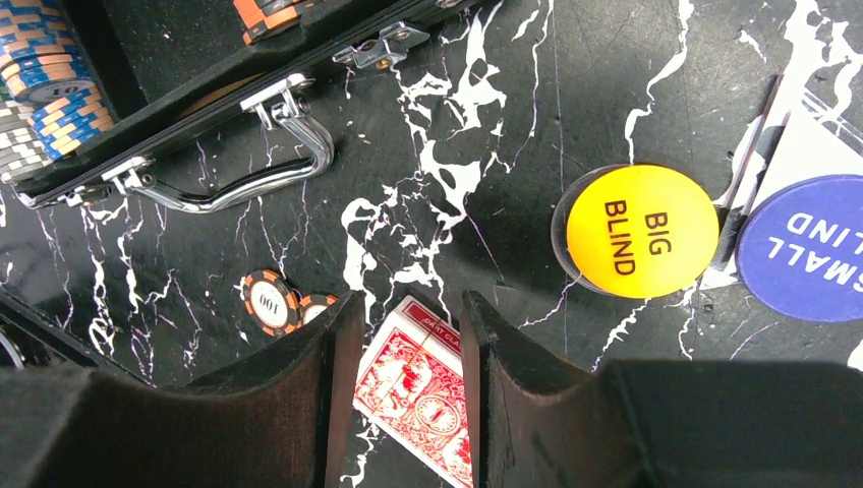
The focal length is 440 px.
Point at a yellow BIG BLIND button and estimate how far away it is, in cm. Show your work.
Pixel: (642, 232)
Opposite edges: (635, 164), (635, 299)
Span in the image = 299 - 164 = 135 px
Physical span ~ 4.9 cm
Depth = focal length * physical span / span in the image = 440 * 4.9 / 135 = 16.0 cm
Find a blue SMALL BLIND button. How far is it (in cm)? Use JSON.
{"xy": [809, 249], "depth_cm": 13.5}
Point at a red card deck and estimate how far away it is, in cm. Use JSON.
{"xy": [422, 392], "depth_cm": 20.5}
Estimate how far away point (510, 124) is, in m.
0.17
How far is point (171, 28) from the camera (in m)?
0.20
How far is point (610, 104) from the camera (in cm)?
15.2
